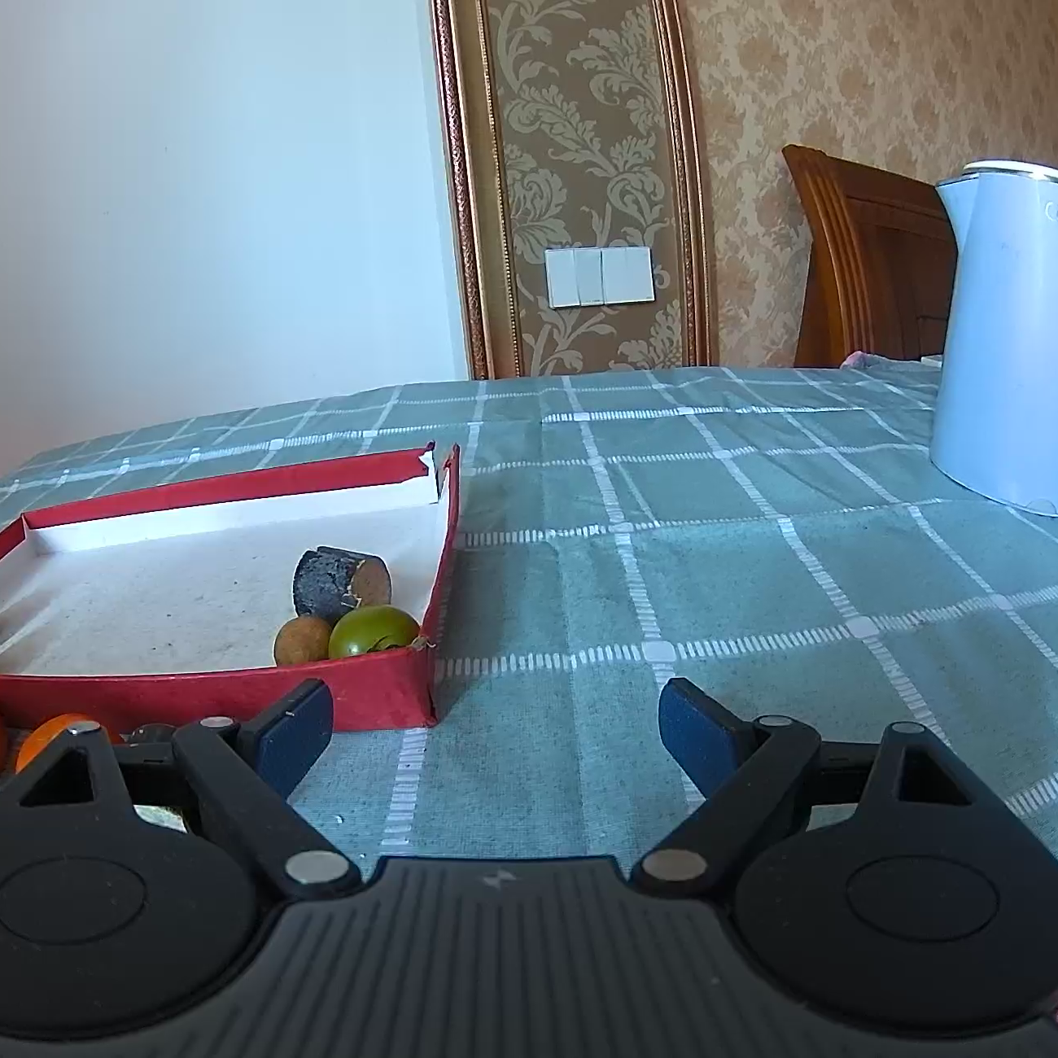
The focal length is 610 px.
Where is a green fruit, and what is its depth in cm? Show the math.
Location: (365, 630)
Endpoints: (331, 635), (415, 620)
Size in the image = sqrt((415 - 331)**2 + (635 - 620)**2) = 85 px
Actual size ~ 3.0 cm
Distance = focal length * actual size / size in the image = 610 * 3.0 / 85 = 21.5 cm
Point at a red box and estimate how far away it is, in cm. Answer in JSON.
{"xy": [57, 563], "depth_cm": 33.9}
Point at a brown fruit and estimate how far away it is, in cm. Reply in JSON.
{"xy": [301, 640], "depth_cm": 21.5}
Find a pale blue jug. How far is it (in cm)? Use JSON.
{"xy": [1016, 446], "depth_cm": 28.5}
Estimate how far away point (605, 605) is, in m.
0.258
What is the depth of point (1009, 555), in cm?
25.0
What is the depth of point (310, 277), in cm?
83.1
